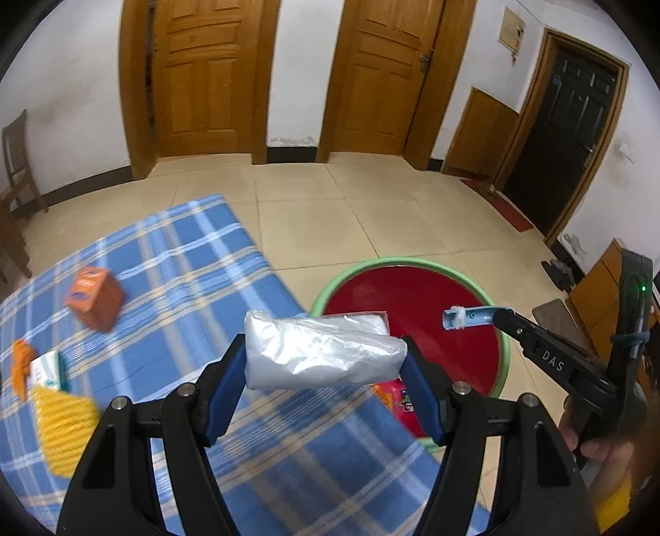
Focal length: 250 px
Of the silvery plastic packet and the bin, the more distant from the viewpoint is the bin.
The silvery plastic packet is approximately 1.3 inches in width.
